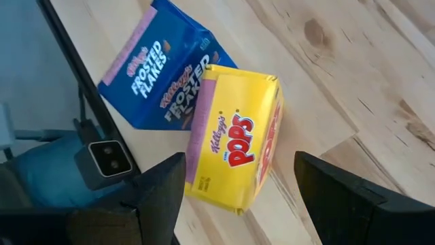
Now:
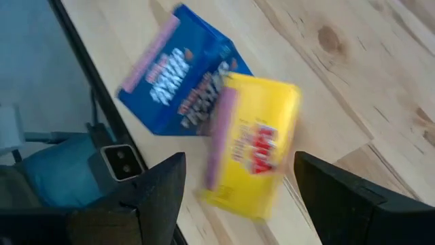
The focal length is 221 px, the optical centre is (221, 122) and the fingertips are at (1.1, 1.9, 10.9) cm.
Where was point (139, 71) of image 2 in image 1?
[119, 63]
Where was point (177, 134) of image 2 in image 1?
[160, 128]
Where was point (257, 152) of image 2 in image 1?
[236, 143]
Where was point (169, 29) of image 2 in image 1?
[148, 21]
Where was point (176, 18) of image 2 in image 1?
[154, 10]
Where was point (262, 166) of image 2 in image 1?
[241, 157]
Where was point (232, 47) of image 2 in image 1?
[212, 39]
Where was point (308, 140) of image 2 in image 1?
[297, 134]
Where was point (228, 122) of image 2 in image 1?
[207, 113]
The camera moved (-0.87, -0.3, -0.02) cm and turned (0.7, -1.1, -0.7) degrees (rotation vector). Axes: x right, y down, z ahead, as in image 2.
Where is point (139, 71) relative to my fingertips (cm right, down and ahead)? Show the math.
Match in image 1: (119, 63)
Lens distortion: small
Corrected for the turn = (119, 63) rotated by (-0.7, 1.1, 0.7) degrees = (125, 65)
Parallax in x = 125 − 139 = -14 px
Pixels from centre = 125 − 221 = -96 px
Depth = (focal length × move right − pixels from centre × move ahead) / parallax = (221 × (-0.87) − (-96) × (-0.02)) / (-14) = (-192.27 − 1.92) / (-14) = -194.19 / (-14) = 13.9 cm
Right of the camera = (x − centre x) × depth / focal length = (139 − 221) × 13.9 / 221 = -5.2 cm
Down from the camera = (y − centre y) × depth / focal length = (71 − 122) × 13.9 / 221 = -3.2 cm
From the fingertips = (right, down, depth) − fingertips = (-5.2, -3.2, 13.9) − (1.1, 1.9, 10.9) = (-6.3, -5.1, 3.0) cm
Between the fingers? no
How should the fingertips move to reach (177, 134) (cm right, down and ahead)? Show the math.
Match in image 1: (160, 128)
Lens distortion: small
Corrected for the turn = (160, 128) rotated by (-0.7, 1.1, 0.7) degrees = (164, 130)
Parallax in x = 164 − 177 = -13 px
Pixels from centre = 164 − 221 = -57 px
Depth = (focal length × move right − pixels from centre × move ahead) / parallax = (221 × (-0.87) − (-57) × (-0.02)) / (-13) = (-192.27 − 1.14) / (-13) = -193.41 / (-13) = 14.9 cm
Right of the camera = (x − centre x) × depth / focal length = (177 − 221) × 14.9 / 221 = -3.0 cm
Down from the camera = (y − centre y) × depth / focal length = (134 − 122) × 14.9 / 221 = 0.8 cm
From the fingertips = (right, down, depth) − fingertips = (-3.0, 0.8, 14.9) − (1.1, 1.9, 10.9) = (-4.1, -1.1, 4.0) cm
Between the fingers? no
